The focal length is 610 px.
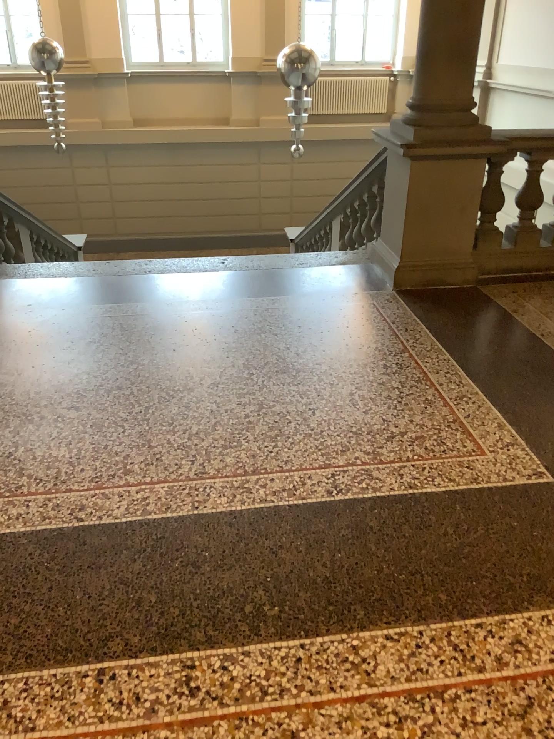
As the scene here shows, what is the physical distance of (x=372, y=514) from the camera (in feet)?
6.91

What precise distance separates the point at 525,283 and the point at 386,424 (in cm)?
213

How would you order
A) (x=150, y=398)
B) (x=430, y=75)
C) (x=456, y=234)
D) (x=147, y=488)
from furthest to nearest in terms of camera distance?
1. (x=456, y=234)
2. (x=430, y=75)
3. (x=150, y=398)
4. (x=147, y=488)

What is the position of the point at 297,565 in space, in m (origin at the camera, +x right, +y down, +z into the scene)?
(0.07, 0.63, 1.89)

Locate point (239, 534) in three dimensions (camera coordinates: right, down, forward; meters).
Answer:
(-0.12, 0.57, 2.02)

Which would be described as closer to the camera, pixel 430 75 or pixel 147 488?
pixel 147 488

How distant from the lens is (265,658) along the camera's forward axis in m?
1.61

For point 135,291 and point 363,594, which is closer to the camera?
point 363,594

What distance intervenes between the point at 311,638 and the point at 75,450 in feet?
4.07

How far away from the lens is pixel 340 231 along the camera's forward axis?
481 cm

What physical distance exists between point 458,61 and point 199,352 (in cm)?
227

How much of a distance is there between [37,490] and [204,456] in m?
0.62

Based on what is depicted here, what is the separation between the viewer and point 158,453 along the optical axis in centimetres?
241

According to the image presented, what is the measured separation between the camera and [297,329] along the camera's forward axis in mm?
3453

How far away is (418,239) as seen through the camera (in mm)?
3930

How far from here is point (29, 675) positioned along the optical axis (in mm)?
1571

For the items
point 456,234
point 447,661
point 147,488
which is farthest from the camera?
point 456,234

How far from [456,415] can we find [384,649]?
1.26 meters

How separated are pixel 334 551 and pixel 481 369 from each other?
4.83 ft

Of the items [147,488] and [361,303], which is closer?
[147,488]

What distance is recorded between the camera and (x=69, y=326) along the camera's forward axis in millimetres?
3496

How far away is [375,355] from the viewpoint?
3172 mm

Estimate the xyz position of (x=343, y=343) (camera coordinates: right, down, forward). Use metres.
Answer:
(0.36, -0.10, 3.29)
